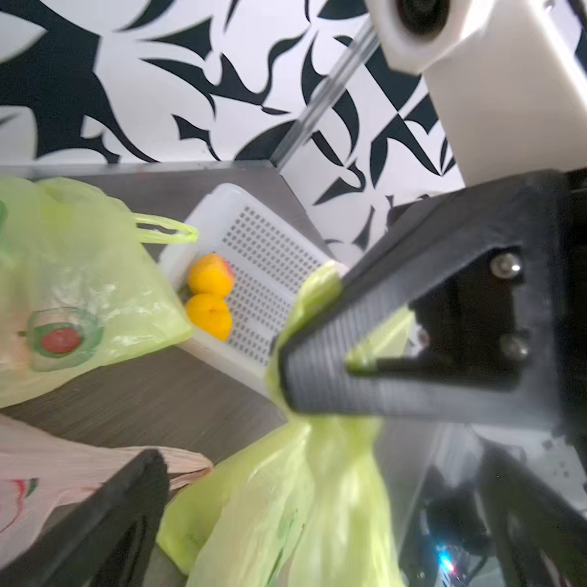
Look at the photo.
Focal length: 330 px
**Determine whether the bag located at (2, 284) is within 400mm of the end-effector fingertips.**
Yes

